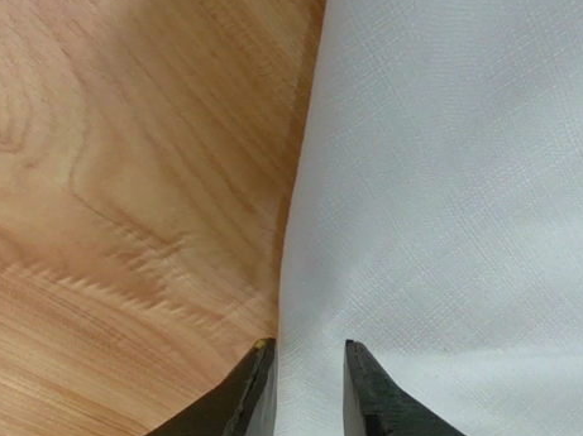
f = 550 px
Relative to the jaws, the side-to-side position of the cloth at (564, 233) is 0.08 meters right.
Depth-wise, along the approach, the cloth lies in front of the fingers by 0.04 meters.
